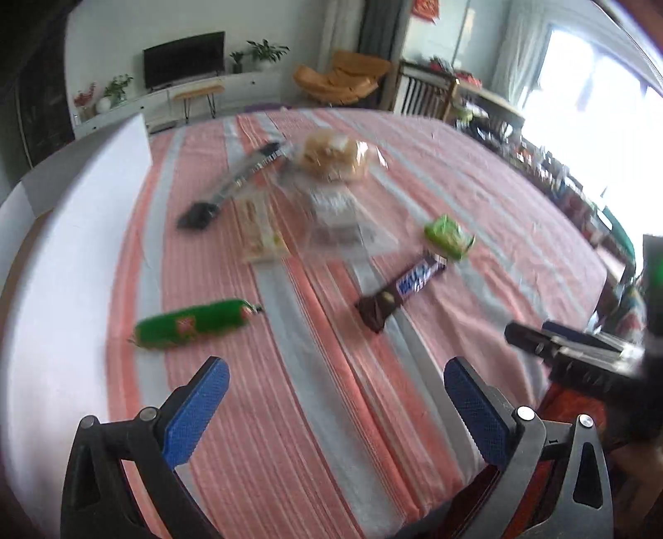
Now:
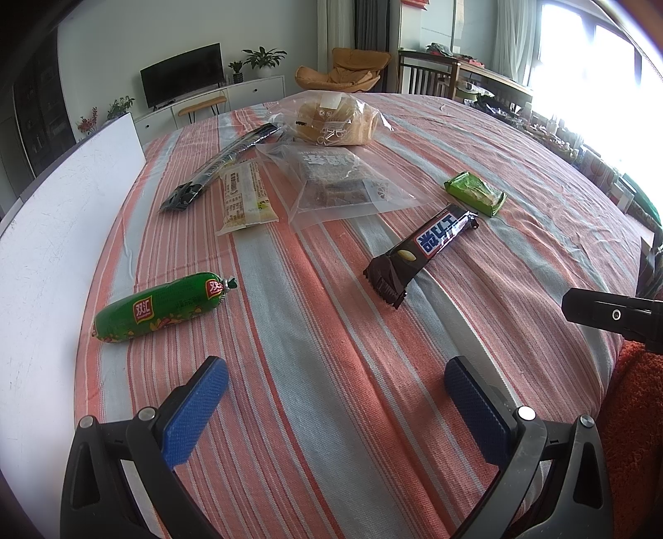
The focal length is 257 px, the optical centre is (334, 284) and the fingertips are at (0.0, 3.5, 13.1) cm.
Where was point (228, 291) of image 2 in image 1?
[256, 314]
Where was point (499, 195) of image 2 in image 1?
[469, 240]
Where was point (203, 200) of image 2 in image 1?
[218, 221]
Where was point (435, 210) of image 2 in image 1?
[414, 255]
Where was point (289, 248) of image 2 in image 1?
[299, 281]
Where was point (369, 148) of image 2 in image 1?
[365, 185]
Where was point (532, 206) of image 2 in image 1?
[499, 248]
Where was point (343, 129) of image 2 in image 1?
[345, 169]
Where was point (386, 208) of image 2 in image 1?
[375, 252]
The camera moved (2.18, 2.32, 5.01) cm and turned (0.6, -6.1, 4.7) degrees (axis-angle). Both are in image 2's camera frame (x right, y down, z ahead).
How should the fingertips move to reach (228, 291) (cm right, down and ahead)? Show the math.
In image 1: (256, 314)
Lens distortion: small
With the camera's turn undone = (256, 314) rotated by (-0.6, 6.1, -4.7) degrees = (288, 321)
Disparity in x = 288 - 228 = 60 px
Pixels from centre = 288 - 334 = -46 px
Depth = (focal length × move right - pixels from centre × move ahead) / disparity = (257 × 2.18 - (-46) × 5.01) / 60 = (560.26 - (-230.46)) / 60 = 790.72 / 60 = 13.2 cm
Right of the camera ≈ -5.8 cm
Down from the camera ≈ 0.4 cm
Offset = (right, down, depth) - fingertips = (-5.8, 0.4, 13.2) - (0.0, 3.5, 13.1) = (-5.8, -3.1, 0.1) cm
If I closed now, would that point be between the fingertips? no
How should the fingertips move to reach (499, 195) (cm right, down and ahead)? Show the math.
In image 1: (469, 240)
Lens distortion: too large to triangulate
Depth by eye ≈ 19.9 cm
Right of the camera ≈ 15.9 cm
Down from the camera ≈ -8.5 cm
Offset = (right, down, depth) - fingertips = (15.9, -8.5, 19.9) - (0.0, 3.5, 13.1) = (15.9, -12.0, 6.8) cm
If I closed now, would that point be between the fingertips? no
